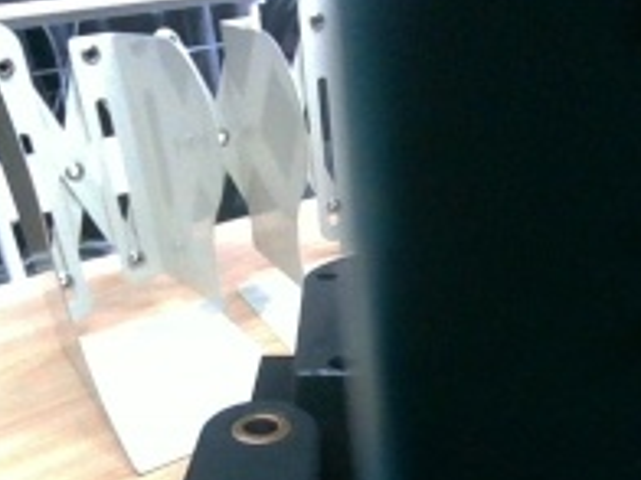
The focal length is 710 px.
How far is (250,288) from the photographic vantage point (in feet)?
1.45

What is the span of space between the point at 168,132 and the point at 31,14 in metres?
1.18

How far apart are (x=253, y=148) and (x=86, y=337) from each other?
14.2 centimetres

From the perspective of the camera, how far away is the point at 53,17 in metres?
1.42

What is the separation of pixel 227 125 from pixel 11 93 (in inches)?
4.61

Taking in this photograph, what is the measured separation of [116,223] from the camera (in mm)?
401

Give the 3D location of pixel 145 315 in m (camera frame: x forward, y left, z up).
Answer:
(0.420, 0.103, -0.045)

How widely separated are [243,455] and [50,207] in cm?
33.3

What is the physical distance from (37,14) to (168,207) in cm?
116.8

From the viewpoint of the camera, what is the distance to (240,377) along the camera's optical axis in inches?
13.65

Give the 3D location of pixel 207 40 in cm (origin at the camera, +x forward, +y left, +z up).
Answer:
(209.5, 32.1, 56.8)

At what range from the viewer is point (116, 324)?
0.41 m

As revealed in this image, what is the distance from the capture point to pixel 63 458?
0.30 m

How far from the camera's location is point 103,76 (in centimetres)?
37.6

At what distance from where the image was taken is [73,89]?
0.37 meters

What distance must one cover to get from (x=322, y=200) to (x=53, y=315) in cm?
17.9

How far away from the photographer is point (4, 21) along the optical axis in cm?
136.3

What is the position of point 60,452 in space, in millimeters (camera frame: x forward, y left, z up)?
(307, 113, -93)
